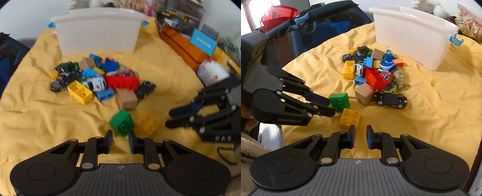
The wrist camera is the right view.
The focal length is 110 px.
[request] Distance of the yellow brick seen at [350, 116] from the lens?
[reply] 19.3 cm
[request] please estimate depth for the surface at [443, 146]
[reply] 15.0 cm
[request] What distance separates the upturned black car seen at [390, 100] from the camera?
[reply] 20.9 cm
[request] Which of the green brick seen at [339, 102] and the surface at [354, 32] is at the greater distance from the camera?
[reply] the surface at [354, 32]
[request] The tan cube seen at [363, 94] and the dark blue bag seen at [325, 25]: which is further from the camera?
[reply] the dark blue bag
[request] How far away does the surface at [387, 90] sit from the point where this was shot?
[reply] 22.7 cm
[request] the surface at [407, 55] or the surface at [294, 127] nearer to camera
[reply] the surface at [294, 127]
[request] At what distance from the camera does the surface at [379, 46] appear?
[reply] 35.8 cm
